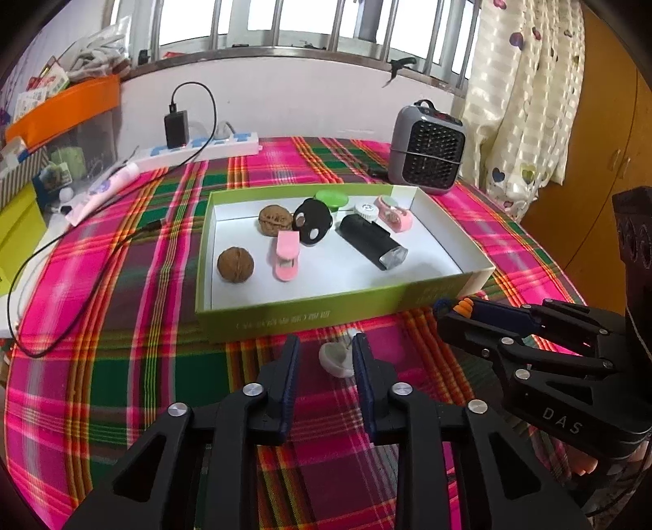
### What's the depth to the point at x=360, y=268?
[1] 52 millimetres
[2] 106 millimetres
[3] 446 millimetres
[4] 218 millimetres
4

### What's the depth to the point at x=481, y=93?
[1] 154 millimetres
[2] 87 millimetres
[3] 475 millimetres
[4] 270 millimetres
3

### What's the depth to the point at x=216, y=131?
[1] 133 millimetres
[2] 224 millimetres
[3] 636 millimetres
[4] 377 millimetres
4

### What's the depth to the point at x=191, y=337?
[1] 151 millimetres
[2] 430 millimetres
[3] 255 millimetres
1

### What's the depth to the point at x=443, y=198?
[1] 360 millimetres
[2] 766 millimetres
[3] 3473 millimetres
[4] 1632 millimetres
1

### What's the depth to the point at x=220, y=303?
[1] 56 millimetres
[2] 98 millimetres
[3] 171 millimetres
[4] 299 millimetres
3

